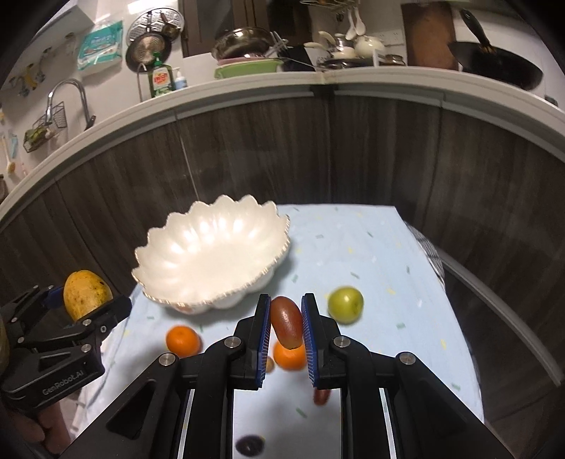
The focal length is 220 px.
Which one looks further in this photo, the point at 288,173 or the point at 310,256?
the point at 288,173

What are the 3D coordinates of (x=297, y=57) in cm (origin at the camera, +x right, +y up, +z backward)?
(5.9, 90.5, -77.6)

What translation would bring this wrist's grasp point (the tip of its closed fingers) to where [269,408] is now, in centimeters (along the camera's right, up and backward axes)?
(-1.8, -14.9, -6.2)

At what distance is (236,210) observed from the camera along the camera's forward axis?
0.451 m

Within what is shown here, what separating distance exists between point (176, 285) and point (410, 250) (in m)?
0.426

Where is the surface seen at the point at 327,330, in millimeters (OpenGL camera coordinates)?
(18, -37, -85)

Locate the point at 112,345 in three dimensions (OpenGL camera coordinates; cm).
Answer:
(-28.9, -17.1, -24.7)

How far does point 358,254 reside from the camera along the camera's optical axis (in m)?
0.373

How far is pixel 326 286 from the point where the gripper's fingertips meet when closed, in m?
0.210

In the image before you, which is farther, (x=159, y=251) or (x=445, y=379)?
(x=159, y=251)

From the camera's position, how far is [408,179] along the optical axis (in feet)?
1.424

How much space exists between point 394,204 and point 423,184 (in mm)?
114

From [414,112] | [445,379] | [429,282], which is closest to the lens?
[445,379]

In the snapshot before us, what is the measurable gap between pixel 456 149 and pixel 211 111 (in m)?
0.558

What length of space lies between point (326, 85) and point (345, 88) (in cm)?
8.8

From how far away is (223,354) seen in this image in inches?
2.57

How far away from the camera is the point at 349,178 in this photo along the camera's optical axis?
2.094 feet

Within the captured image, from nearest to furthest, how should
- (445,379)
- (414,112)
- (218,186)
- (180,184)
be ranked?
(445,379) < (414,112) < (180,184) < (218,186)

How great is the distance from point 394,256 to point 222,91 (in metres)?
0.528

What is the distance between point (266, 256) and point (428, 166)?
38.1cm

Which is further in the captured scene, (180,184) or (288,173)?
(288,173)

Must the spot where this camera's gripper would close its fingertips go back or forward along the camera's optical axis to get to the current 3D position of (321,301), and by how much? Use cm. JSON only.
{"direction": "forward", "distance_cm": 17.9}

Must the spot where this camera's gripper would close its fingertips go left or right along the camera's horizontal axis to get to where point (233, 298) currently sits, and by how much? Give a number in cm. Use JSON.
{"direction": "left", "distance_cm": 6.6}

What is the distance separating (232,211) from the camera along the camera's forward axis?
45.3cm

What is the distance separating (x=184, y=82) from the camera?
697 mm

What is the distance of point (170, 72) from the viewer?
0.618m

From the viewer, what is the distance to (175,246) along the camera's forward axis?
0.411 m
